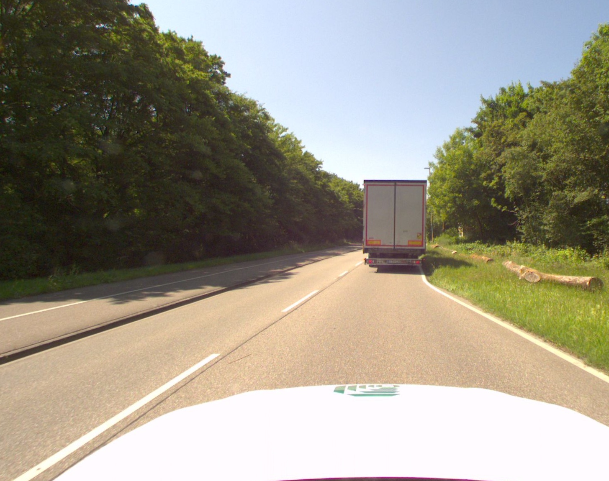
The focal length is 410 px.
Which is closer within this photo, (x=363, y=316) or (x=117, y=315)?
(x=363, y=316)

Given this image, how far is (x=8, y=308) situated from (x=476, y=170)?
1281 inches

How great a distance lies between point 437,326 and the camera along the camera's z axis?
636cm

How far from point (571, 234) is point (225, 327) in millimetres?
20331

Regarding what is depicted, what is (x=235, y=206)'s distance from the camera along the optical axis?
93.6ft

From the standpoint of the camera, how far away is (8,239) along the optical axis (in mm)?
17713

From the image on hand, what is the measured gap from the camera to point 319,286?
12.4 meters

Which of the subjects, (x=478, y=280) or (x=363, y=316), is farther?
(x=478, y=280)

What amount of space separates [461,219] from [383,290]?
82.7ft

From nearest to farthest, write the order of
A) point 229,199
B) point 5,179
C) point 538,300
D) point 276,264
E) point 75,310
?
1. point 538,300
2. point 75,310
3. point 5,179
4. point 276,264
5. point 229,199

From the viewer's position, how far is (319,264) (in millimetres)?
23903

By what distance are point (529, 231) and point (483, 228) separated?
10.1 meters

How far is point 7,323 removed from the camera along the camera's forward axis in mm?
8747

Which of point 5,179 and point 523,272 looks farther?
point 5,179

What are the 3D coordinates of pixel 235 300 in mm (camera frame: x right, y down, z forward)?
(-1683, 1538, 11010)

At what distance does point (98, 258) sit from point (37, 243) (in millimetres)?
2524

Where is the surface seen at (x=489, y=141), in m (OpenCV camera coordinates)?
(13.79, -7.19, 28.20)

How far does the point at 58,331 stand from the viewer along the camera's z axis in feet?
26.6

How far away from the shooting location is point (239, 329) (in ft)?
23.0

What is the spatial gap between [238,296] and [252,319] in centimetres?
432

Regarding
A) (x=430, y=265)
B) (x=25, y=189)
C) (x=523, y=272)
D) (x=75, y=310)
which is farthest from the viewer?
(x=25, y=189)

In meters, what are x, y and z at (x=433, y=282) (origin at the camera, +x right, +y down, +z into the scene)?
(4.31, 1.37, 12.86)

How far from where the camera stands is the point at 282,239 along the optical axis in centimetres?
4818
